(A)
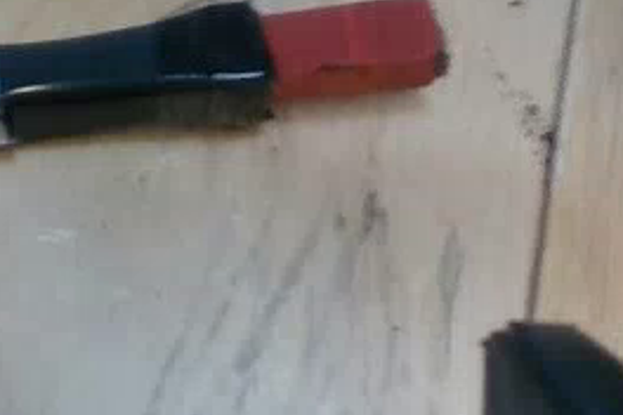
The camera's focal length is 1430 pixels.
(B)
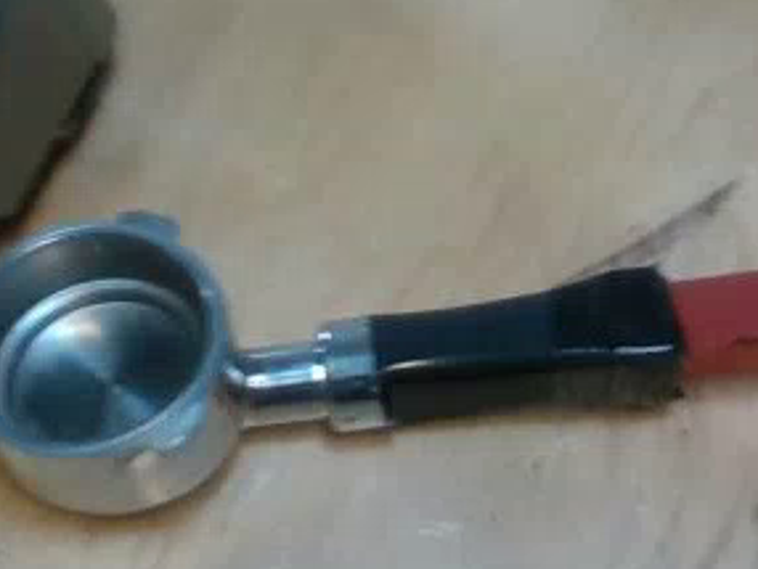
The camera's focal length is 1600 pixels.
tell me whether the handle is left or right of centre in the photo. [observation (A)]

left

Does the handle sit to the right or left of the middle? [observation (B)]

right

